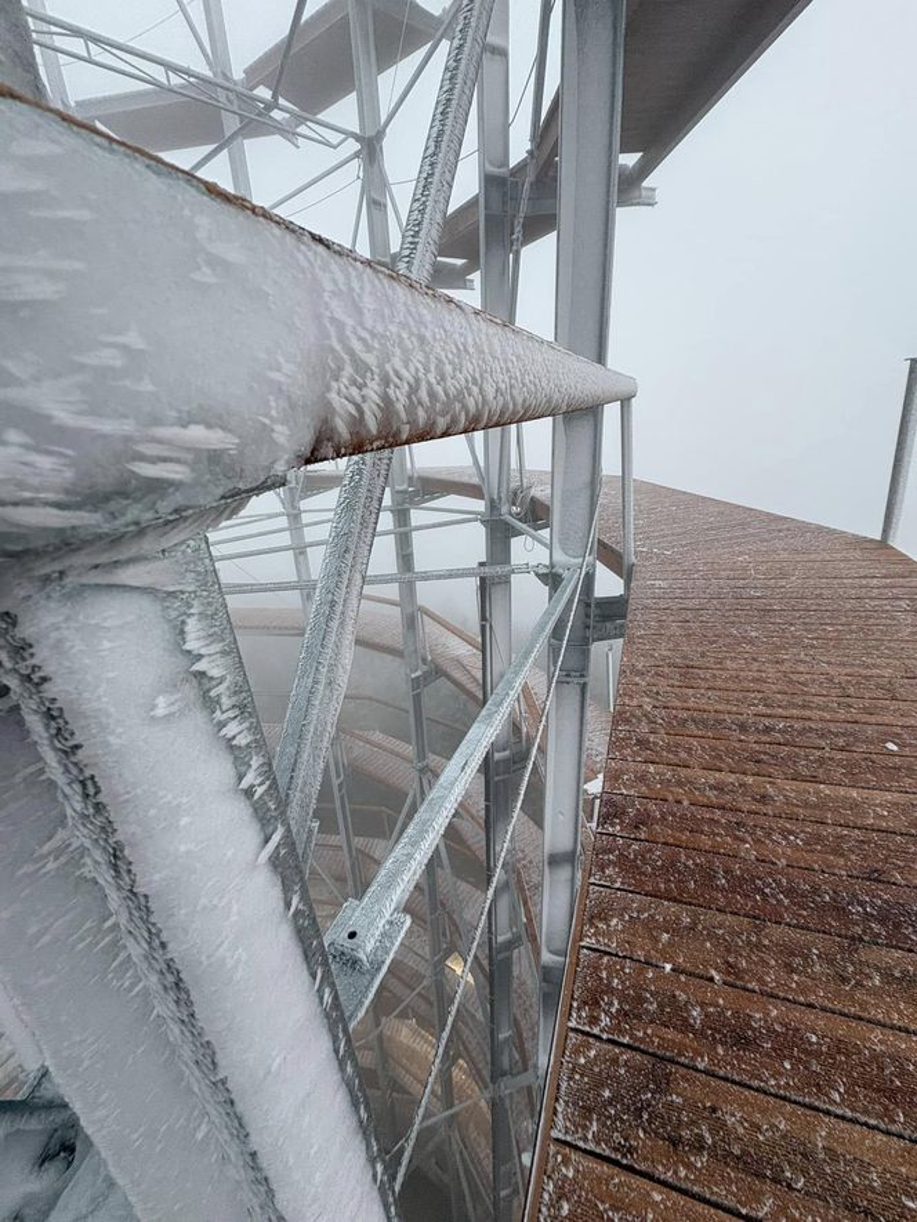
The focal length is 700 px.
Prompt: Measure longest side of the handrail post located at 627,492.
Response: 1.2 m

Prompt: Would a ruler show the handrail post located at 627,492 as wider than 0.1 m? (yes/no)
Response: no

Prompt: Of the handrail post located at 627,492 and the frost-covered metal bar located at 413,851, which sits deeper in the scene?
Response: the handrail post

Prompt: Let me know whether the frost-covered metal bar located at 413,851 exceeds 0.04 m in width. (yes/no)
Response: yes

